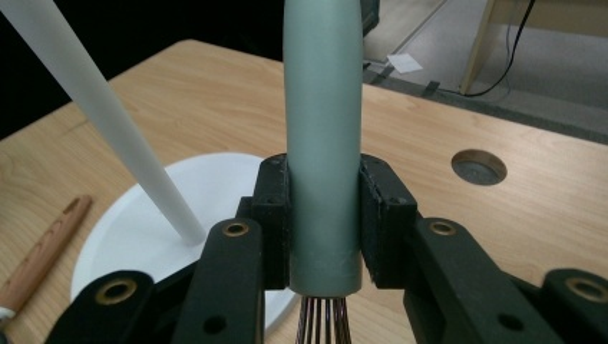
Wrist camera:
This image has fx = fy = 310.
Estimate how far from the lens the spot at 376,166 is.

9.7 cm

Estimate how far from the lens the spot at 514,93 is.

143.8 cm

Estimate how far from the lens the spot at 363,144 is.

34.7 cm

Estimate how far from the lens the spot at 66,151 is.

39.5 cm

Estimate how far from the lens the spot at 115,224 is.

29.3 cm

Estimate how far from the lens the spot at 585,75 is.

147.8 cm

